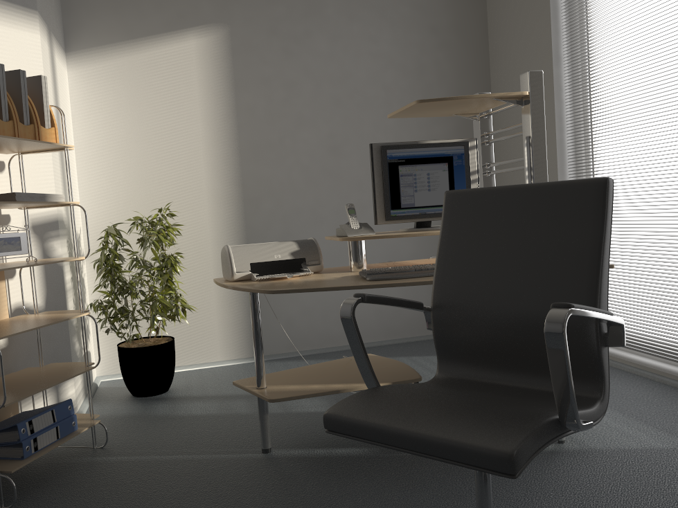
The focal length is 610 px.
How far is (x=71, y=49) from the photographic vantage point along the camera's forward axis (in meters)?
3.93

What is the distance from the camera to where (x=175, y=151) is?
4129mm

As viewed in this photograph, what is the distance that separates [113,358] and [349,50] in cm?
269

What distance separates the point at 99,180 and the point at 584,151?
3.15 metres

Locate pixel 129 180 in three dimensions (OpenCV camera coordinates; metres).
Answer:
(-1.38, -0.49, 4.06)

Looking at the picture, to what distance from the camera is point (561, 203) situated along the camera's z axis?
1.62m

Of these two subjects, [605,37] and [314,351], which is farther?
[314,351]

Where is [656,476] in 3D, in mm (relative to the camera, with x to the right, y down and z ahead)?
(1119, 784, 2164)

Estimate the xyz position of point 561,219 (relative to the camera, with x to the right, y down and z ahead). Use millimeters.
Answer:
(585, -92, 1615)

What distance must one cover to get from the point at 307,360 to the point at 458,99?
222cm

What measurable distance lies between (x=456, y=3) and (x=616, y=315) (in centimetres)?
256

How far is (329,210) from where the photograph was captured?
442 cm

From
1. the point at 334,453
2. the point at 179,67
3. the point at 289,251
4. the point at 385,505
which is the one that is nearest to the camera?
the point at 385,505

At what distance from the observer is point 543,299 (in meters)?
1.59

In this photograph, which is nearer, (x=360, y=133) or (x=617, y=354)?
(x=617, y=354)

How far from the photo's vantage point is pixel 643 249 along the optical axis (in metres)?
3.37

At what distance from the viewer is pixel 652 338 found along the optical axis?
133 inches

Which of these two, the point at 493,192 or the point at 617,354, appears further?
the point at 617,354

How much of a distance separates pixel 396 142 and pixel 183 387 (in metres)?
2.03

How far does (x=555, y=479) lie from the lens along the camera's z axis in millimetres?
2196

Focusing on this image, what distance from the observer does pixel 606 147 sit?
149 inches

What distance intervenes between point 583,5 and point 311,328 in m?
2.74

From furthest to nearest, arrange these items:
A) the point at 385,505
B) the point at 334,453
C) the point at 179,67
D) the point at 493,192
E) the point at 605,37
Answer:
the point at 179,67 > the point at 605,37 > the point at 334,453 > the point at 385,505 > the point at 493,192
